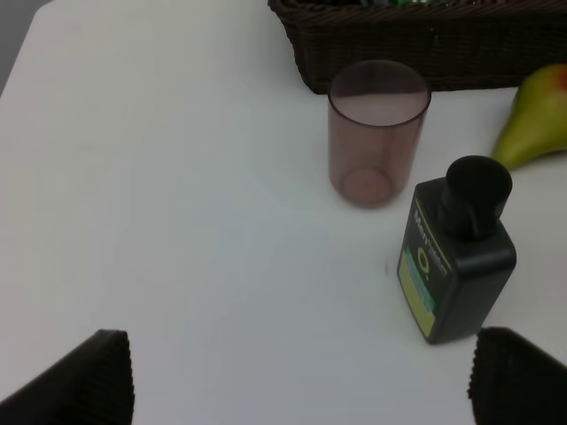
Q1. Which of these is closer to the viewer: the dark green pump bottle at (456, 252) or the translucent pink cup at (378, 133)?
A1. dark green pump bottle

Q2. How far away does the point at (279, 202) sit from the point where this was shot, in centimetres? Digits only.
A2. 41.9

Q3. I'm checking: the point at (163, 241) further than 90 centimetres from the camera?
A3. No.

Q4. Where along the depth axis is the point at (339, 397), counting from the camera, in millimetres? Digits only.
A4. 333

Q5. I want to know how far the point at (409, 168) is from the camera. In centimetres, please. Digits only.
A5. 39.0

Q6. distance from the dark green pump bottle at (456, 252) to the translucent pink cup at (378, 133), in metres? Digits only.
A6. 0.101

